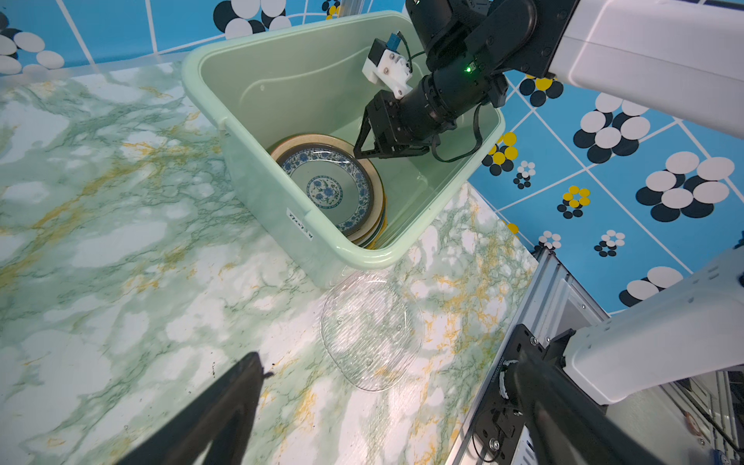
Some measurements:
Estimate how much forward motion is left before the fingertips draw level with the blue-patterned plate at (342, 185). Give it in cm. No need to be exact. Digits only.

32

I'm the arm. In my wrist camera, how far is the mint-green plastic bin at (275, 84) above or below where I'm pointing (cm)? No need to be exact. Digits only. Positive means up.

+8

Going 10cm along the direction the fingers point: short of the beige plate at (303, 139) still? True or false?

true

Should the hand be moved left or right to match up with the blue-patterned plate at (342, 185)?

left

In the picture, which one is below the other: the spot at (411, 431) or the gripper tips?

the spot at (411, 431)

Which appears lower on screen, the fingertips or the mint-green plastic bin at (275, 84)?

the fingertips

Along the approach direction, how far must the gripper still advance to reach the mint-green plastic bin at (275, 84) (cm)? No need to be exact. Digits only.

29

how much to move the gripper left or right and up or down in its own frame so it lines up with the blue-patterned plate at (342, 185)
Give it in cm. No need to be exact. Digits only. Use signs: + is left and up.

(+7, -5)

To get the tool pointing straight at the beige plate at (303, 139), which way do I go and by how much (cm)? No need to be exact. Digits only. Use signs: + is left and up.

(+12, +1)

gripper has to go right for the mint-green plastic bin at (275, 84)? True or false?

false

